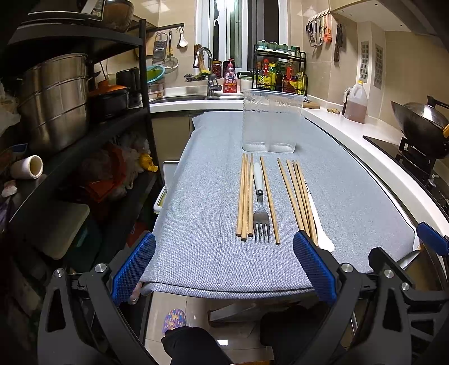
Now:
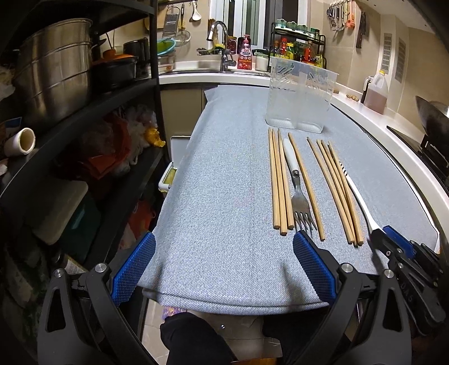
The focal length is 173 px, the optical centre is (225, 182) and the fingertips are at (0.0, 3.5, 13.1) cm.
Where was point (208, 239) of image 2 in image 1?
[186, 244]
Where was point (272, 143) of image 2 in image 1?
[244, 167]
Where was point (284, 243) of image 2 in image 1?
[244, 246]
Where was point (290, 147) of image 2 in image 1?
[259, 170]
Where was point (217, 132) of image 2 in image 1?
[198, 161]
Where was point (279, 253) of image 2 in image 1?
[239, 254]
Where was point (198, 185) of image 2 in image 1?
[181, 206]
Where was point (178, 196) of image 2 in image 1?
[165, 215]
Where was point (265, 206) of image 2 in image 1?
[231, 220]
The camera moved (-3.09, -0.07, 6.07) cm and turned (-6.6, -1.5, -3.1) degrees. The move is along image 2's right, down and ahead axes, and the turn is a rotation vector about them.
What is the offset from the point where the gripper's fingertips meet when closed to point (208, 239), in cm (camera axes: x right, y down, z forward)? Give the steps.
Match in image 1: (186, 244)
Lens distortion: too large to triangulate
Estimated depth: about 15.1 cm
Right of the camera = (x - centre x) * depth / focal length = (208 - 225) * 15.1 / 173 = -1.5 cm
Down from the camera = (y - centre y) * depth / focal length = (239 - 182) * 15.1 / 173 = 5.0 cm
From the fingertips = (right, down, depth) - fingertips = (-1.5, 5.0, 15.1) - (0.0, 3.5, 13.1) = (-1.5, 1.5, 2.0) cm
Between the fingers? no
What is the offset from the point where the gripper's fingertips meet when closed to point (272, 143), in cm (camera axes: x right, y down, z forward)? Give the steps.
Match in image 1: (244, 167)
Lens distortion: too large to triangulate
Estimated depth: about 28.8 cm
Right of the camera: about 8.3 cm
Down from the camera: about -6.8 cm
From the fingertips = (right, down, depth) - fingertips = (8.3, -6.8, 28.8) - (0.0, 3.5, 13.1) = (8.3, -10.3, 15.7) cm
Between the fingers? no
